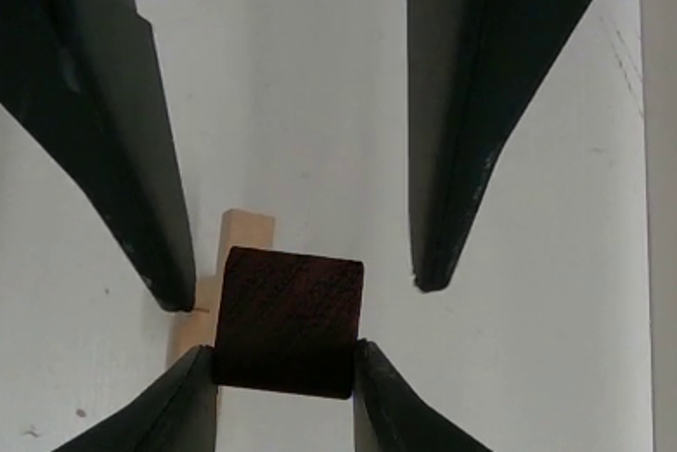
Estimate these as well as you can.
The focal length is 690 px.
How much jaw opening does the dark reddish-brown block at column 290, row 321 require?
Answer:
The real-world width of the dark reddish-brown block at column 290, row 321 is close to 3.0 centimeters.
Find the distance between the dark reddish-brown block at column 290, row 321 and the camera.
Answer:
The depth of the dark reddish-brown block at column 290, row 321 is 14.6 centimeters.
